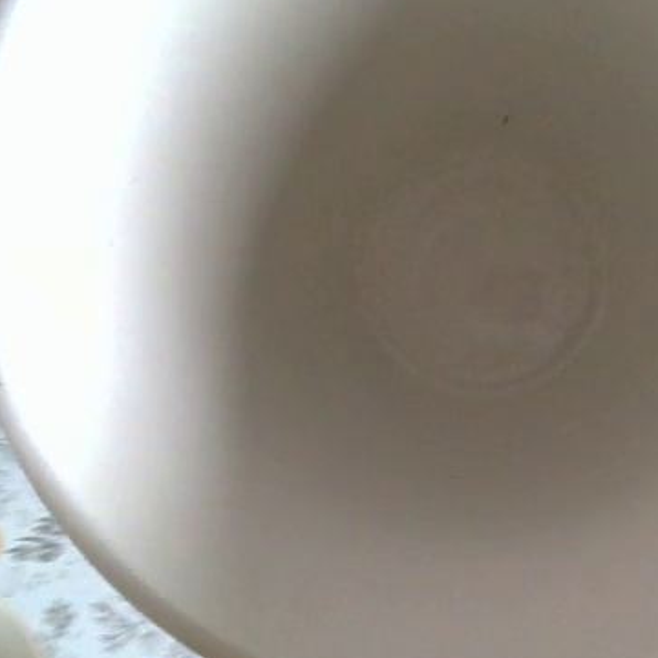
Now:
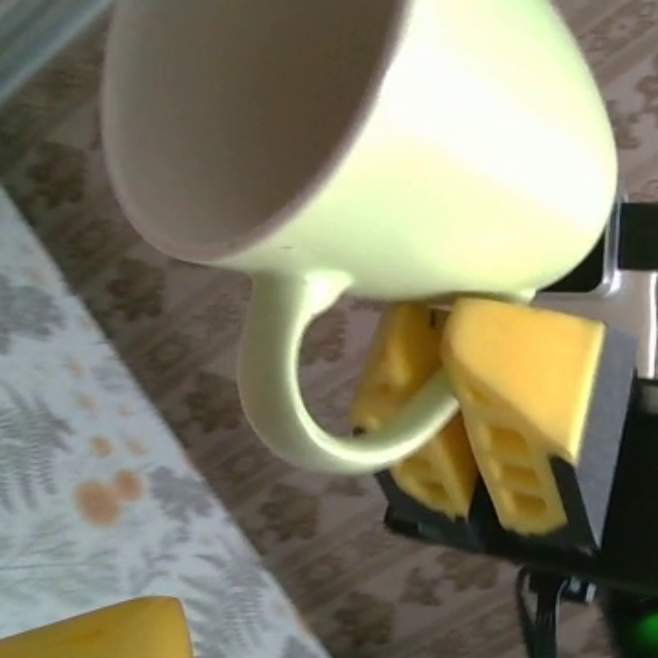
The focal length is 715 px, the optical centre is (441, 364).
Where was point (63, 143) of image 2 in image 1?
hidden
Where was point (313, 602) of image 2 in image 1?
hidden
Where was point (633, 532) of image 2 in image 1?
moved
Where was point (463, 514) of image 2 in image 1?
moved
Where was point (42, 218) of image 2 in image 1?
hidden
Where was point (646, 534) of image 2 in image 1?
moved
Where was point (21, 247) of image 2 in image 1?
hidden
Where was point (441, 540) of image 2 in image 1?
moved
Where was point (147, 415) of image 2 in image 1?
hidden
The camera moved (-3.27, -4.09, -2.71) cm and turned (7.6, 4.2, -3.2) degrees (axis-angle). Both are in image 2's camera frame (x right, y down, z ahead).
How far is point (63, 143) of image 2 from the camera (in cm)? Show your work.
Match in image 1: hidden, so can't triangulate
Depth ≈ 71.7 cm
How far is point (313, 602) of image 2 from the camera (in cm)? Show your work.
Match in image 1: hidden, so can't triangulate
Depth ≈ 77.0 cm
